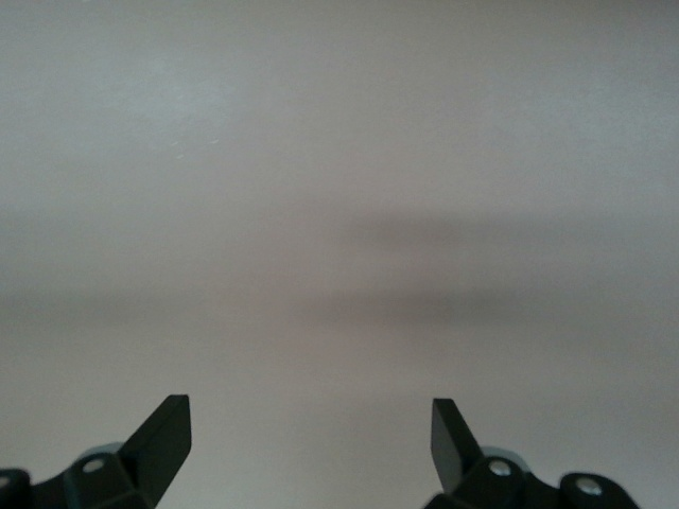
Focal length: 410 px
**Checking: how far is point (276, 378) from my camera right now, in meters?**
0.47 meters.

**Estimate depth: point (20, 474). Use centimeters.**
10 centimeters.

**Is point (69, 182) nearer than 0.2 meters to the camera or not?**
No.

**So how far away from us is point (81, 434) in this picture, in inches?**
19 inches.

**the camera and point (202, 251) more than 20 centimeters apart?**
Yes.

